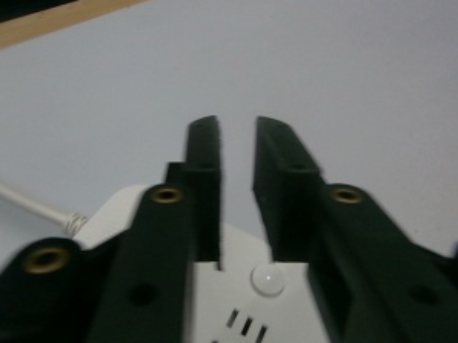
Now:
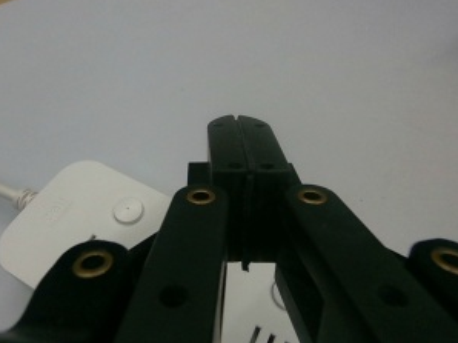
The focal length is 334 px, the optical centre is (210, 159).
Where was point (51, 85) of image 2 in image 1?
[90, 111]
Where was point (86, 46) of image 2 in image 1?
[122, 75]
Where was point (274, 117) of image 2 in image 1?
[312, 145]
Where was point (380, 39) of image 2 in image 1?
[408, 71]
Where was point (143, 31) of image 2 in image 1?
[177, 61]
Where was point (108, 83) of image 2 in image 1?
[146, 111]
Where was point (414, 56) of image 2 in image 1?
[443, 87]
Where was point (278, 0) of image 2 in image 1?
[305, 34]
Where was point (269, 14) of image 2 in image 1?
[297, 47]
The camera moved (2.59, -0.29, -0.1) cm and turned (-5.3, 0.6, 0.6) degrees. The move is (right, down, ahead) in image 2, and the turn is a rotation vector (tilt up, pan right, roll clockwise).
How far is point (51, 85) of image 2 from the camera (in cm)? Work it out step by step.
In image 1: (90, 111)
Lens distortion: small
Corrected for the turn = (90, 111) rotated by (5.3, -0.6, -0.6) degrees = (83, 80)
Parallax in x = 83 - 51 = 32 px
Pixels from centre = 83 - 210 = -127 px
Depth = (focal length * move right - pixels from centre * move ahead) / parallax = (334 * 2.59 - (-127) * (-0.1)) / 32 = (865.06 - 12.7) / 32 = 852.36 / 32 = 26.6 cm
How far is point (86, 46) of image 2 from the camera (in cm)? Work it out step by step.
In image 1: (122, 75)
Lens distortion: small
Corrected for the turn = (122, 75) rotated by (5.3, -0.6, -0.6) degrees = (115, 42)
Parallax in x = 115 - 86 = 29 px
Pixels from centre = 115 - 210 = -95 px
Depth = (focal length * move right - pixels from centre * move ahead) / parallax = (334 * 2.59 - (-95) * (-0.1)) / 29 = (865.06 - 9.5) / 29 = 855.56 / 29 = 29.5 cm
